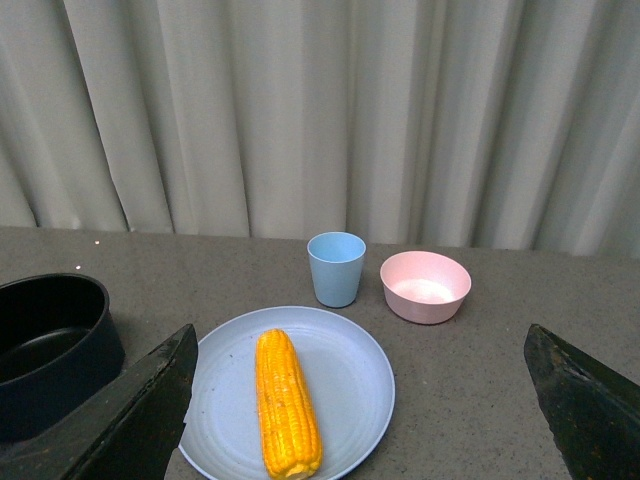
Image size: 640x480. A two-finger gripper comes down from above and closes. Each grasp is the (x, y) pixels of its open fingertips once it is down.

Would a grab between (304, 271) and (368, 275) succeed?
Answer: Yes

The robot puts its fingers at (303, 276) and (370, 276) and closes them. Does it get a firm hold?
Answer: Yes

